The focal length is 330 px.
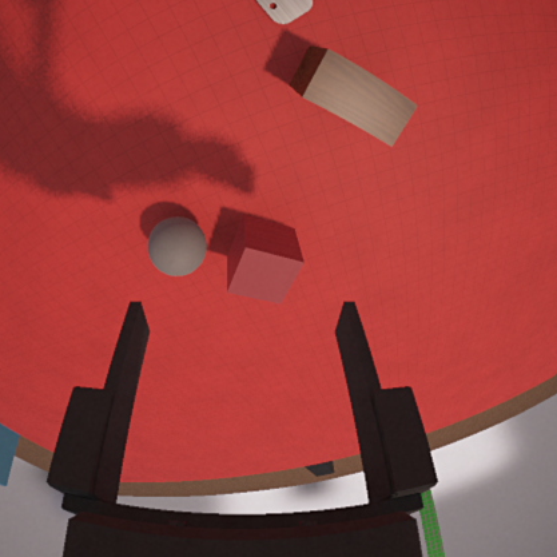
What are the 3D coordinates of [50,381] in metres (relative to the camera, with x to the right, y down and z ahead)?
(-0.303, 0.140, 0.347)

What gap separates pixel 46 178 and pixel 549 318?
2.061 feet

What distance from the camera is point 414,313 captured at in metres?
0.319

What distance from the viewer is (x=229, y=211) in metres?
0.219

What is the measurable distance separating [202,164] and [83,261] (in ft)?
0.420

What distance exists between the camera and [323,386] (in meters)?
0.399

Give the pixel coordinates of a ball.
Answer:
[176, 246]

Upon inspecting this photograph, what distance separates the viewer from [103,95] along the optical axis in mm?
152

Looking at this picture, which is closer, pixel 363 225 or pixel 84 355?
pixel 363 225

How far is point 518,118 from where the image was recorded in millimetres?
184

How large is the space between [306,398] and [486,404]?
0.459 meters

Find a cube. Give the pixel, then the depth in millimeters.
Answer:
(263, 259), 201 millimeters

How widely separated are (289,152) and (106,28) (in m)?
0.135

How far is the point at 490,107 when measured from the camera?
0.589ft

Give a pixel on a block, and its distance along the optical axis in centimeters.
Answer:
(351,94), 13.7 centimeters

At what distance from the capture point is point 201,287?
26.3cm

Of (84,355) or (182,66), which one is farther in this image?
(84,355)

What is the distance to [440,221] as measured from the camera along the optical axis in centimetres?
24.4

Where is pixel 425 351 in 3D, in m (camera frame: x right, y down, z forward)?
(0.185, 0.090, 0.376)
